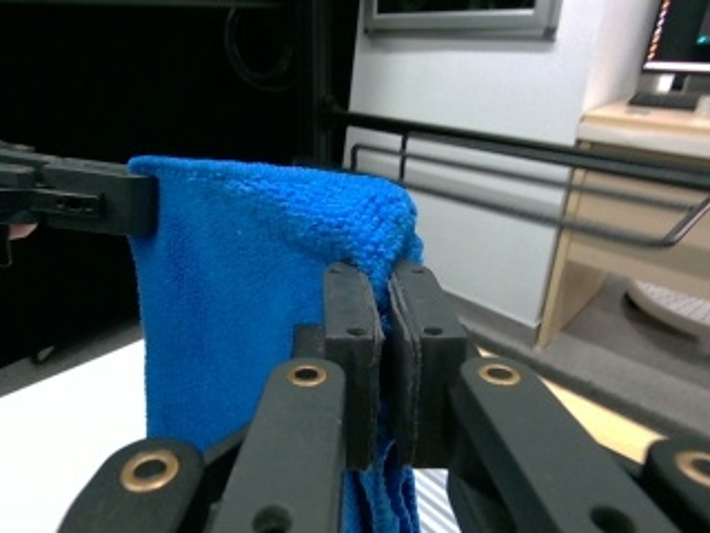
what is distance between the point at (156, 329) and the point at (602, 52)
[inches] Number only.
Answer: 55.4
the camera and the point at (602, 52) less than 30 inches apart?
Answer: No.
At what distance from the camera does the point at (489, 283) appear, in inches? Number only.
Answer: 64.4
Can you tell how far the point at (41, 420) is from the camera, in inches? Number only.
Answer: 17.2
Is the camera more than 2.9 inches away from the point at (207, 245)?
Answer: Yes.
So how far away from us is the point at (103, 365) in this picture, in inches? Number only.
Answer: 20.1
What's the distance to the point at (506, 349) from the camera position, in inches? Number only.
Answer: 63.0
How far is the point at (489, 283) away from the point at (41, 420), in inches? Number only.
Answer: 55.6
